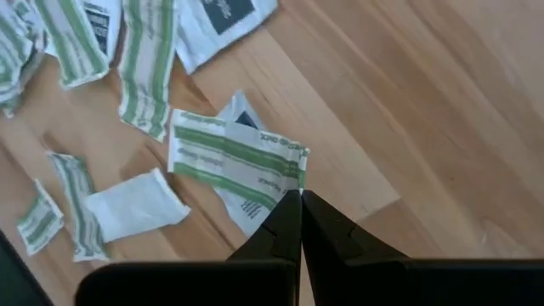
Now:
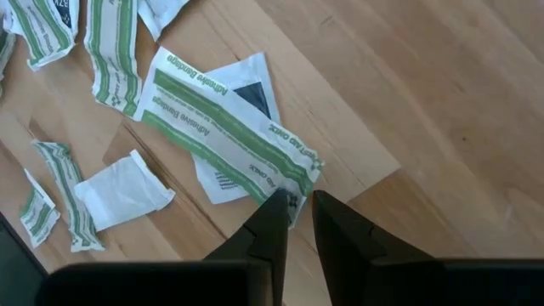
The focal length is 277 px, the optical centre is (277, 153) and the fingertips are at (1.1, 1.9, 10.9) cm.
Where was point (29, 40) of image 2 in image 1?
[62, 61]
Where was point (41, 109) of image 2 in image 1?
[60, 123]
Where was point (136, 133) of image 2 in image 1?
[159, 153]
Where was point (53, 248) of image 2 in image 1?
[50, 258]
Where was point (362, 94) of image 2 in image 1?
[372, 139]
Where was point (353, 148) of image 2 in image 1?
[360, 179]
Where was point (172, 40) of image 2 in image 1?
[206, 75]
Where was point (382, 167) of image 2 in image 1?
[383, 196]
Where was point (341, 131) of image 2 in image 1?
[351, 164]
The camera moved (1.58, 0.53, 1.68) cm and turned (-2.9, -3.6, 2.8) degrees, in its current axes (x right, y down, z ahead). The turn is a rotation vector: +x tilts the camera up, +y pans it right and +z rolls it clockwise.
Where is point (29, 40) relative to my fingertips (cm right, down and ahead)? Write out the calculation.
In image 1: (62, 61)
Lens distortion: small
Without the rotation = (62, 61) rotated by (2.9, 3.6, -2.8) degrees = (81, 60)
Disparity in x = 81 − 29 = 52 px
Pixels from centre = 81 − 277 = -196 px
Depth = (focal length × move right − pixels from centre × move ahead) ÷ disparity = (277 × 1.58 − (-196) × 1.68) ÷ 52 = (437.66 − (-329.28)) ÷ 52 = 766.94 ÷ 52 = 14.7 cm
Right of the camera ≈ -13.3 cm
Down from the camera ≈ -6.1 cm
From the fingertips = (right, down, depth) − fingertips = (-13.3, -6.1, 14.7) − (1.1, 1.9, 10.9) = (-14.4, -8.0, 3.8) cm
If I closed now, would that point be between the fingertips? no
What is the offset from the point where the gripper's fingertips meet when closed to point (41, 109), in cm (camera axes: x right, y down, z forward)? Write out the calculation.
In image 1: (60, 123)
Lens distortion: small
Without the rotation = (60, 123) rotated by (2.9, 3.6, -2.8) degrees = (84, 120)
Disparity in x = 84 − 41 = 43 px
Pixels from centre = 84 − 277 = -193 px
Depth = (focal length × move right − pixels from centre × move ahead) ÷ disparity = (277 × 1.58 − (-193) × 1.68) ÷ 43 = (437.66 − (-324.24)) ÷ 43 = 761.9 ÷ 43 = 17.7 cm
Right of the camera ≈ -15.3 cm
Down from the camera ≈ -2.9 cm
From the fingertips = (right, down, depth) − fingertips = (-15.3, -2.9, 17.7) − (1.1, 1.9, 10.9) = (-16.4, -4.8, 6.8) cm
If I closed now, would that point be between the fingertips? no
